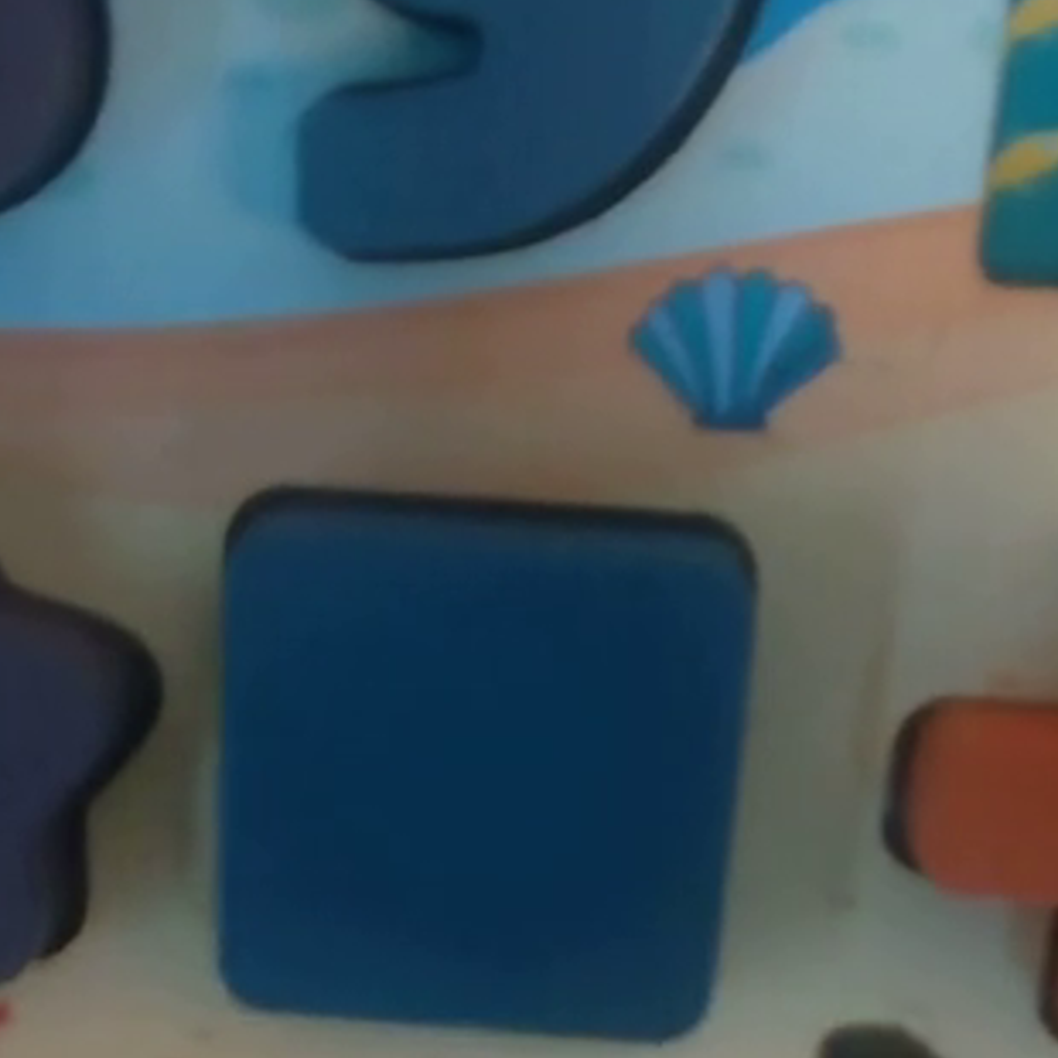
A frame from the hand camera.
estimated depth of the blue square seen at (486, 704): 13.0 centimeters
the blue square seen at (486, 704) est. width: 3.3 centimeters
